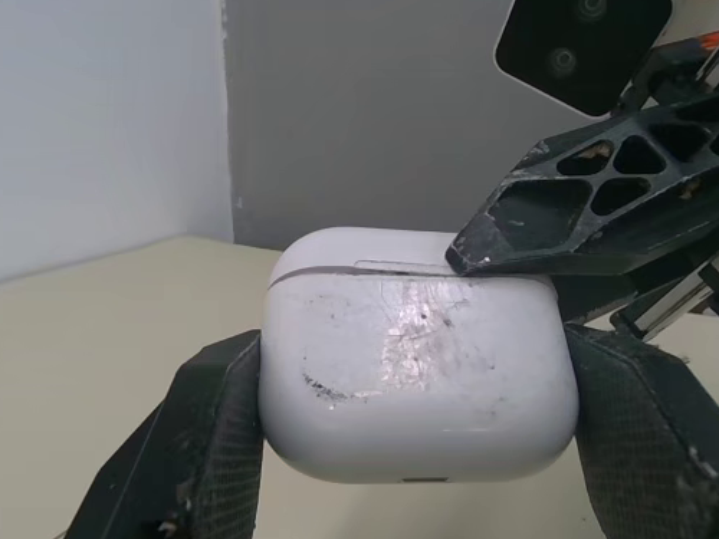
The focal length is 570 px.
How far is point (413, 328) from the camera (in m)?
0.087
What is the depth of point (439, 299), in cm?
9.0
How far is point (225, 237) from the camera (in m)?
0.901
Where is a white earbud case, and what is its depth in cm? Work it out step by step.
Pixel: (414, 365)
Edge pixels: (260, 355), (570, 355)
Apparent size = 570 − 260 = 310 px
Physical size ≈ 4.8 cm
Distance = focal length × physical size ÷ apparent size = 570 × 4.8 ÷ 310 = 8.8 cm
